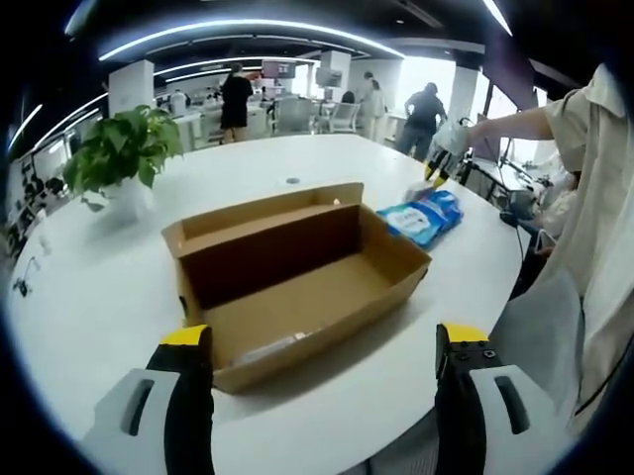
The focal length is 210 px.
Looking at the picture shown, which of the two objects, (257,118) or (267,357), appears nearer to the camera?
(267,357)

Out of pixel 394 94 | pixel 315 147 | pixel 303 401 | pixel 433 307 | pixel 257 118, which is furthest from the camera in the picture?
pixel 394 94

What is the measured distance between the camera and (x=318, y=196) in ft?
1.509

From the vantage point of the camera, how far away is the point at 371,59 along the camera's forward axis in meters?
4.316

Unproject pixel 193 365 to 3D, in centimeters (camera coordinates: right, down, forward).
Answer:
(-5.4, 5.3, 6.1)

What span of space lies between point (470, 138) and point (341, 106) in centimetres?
292.5

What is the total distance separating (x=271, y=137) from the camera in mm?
2895

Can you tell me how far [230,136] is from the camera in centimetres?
209.1

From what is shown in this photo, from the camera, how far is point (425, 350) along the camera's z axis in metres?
0.233

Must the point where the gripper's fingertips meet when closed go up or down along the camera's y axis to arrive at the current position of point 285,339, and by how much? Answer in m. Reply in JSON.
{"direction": "down", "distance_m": 0.066}

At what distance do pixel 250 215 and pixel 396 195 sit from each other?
0.416m

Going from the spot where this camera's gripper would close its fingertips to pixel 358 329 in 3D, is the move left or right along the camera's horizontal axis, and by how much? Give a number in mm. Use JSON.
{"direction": "right", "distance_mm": 44}

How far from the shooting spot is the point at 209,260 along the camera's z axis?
0.237m

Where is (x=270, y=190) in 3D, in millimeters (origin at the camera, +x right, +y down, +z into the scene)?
(-144, -122, 539)

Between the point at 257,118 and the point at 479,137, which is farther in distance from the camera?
the point at 257,118

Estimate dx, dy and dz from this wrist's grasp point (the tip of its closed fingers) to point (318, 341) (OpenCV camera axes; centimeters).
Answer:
(-0.3, 5.3, 6.2)

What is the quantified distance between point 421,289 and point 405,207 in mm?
208

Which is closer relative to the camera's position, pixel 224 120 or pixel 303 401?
pixel 303 401

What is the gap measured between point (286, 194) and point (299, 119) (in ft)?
10.370

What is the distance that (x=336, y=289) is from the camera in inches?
12.10

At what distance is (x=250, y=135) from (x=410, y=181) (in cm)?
273.8

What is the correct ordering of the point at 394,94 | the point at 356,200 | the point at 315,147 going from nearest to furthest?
the point at 356,200 → the point at 315,147 → the point at 394,94

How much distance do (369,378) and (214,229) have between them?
35.8 cm

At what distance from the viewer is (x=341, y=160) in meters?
0.777

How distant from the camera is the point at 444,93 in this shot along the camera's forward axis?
3409 millimetres

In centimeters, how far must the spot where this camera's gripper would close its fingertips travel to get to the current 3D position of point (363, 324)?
13.1

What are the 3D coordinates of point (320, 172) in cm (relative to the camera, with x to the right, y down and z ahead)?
(-1.4, -20.6, 66.0)
